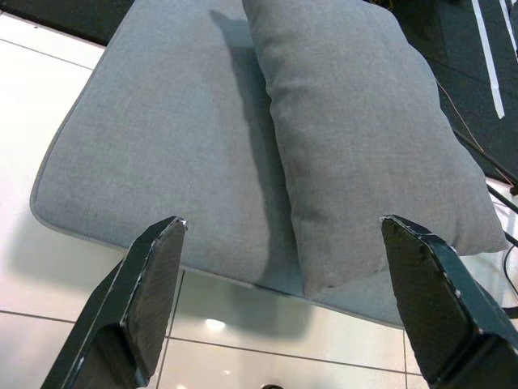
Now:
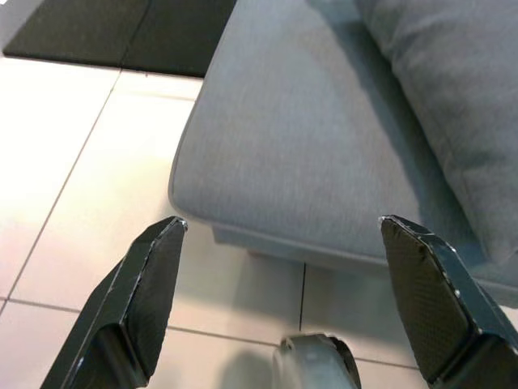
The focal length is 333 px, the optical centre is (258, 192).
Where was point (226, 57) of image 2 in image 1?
[115, 59]
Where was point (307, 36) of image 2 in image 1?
[204, 53]
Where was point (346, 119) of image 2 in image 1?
[224, 149]
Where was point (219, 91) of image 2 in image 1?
[102, 98]
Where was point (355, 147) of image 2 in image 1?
[226, 178]
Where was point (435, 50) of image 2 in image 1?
[297, 110]
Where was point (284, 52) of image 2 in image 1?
[178, 66]
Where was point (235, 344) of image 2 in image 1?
hidden
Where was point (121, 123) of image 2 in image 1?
out of view
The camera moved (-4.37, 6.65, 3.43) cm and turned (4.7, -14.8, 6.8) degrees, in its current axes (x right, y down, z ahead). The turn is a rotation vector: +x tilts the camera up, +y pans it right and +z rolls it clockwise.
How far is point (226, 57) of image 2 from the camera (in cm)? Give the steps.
Same point in image 1: (115, 59)
Lens distortion: small
With the camera's turn undone = (115, 59) rotated by (-4.7, 14.8, -6.8) degrees = (199, 109)
Shift in y = 109 − 57 = 52 px
Pixels from centre = 109 − 192 = -83 px
Depth = (focal length × move down − pixels from centre × move ahead) ÷ shift = (333 × 6.65 − (-83) × 3.43) ÷ 52 = (2214.45 − (-284.69)) ÷ 52 = 2499.14 ÷ 52 = 48.1 cm
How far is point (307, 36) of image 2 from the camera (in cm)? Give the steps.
Same point in image 1: (204, 53)
Lens distortion: small
With the camera's turn undone = (204, 53) rotated by (-4.7, 14.8, -6.8) degrees = (277, 88)
Shift in y = 88 − 36 = 52 px
Pixels from centre = 88 − 192 = -104 px
Depth = (focal length × move down − pixels from centre × move ahead) ÷ shift = (333 × 6.65 − (-104) × 3.43) ÷ 52 = (2214.45 − (-356.72)) ÷ 52 = 2571.17 ÷ 52 = 49.4 cm
